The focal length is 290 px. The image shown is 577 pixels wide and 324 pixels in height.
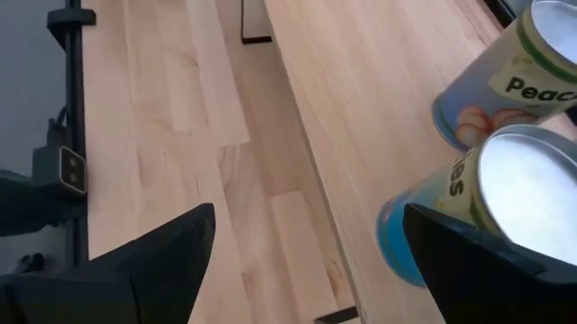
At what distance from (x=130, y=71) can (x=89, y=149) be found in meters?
0.123

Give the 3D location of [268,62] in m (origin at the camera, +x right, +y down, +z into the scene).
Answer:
(-0.027, -0.152, 0.438)

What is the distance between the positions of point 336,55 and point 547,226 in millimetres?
204

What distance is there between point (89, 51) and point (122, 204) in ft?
0.761

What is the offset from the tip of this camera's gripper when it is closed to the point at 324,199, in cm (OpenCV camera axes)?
(1.7, 0.7, 10.4)

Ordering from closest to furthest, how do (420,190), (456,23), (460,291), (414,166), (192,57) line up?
(460,291) → (420,190) → (414,166) → (456,23) → (192,57)

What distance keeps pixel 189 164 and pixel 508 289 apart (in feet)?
1.110

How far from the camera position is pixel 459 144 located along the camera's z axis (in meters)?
0.233

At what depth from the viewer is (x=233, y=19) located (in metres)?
0.463

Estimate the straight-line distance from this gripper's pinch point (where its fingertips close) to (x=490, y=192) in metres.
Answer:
0.068

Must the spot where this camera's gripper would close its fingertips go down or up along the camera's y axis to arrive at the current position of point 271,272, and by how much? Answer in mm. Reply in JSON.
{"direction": "down", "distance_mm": 100}

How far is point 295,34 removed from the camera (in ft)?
0.878

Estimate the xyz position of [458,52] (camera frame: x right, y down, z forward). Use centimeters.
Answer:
(17.1, -11.1, 28.9)

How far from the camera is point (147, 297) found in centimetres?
6.3

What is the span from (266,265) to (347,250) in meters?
0.154

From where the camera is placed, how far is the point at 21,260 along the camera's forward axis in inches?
37.86

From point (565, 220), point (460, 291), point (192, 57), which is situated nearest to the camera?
point (460, 291)

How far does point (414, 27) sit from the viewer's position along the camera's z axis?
294 mm

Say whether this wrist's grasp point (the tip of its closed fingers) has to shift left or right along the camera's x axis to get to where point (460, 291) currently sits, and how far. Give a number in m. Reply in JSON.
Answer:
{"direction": "right", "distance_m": 0.037}

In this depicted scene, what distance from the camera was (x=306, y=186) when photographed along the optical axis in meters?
0.367

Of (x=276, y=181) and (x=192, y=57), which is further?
(x=192, y=57)

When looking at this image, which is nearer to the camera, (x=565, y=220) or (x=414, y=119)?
(x=565, y=220)

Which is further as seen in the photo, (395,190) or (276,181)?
(276,181)

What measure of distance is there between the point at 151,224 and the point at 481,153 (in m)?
0.316

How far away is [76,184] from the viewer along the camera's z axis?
303 millimetres

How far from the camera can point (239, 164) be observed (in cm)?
36.7

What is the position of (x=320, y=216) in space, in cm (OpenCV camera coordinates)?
(4.1, 6.3, 35.4)
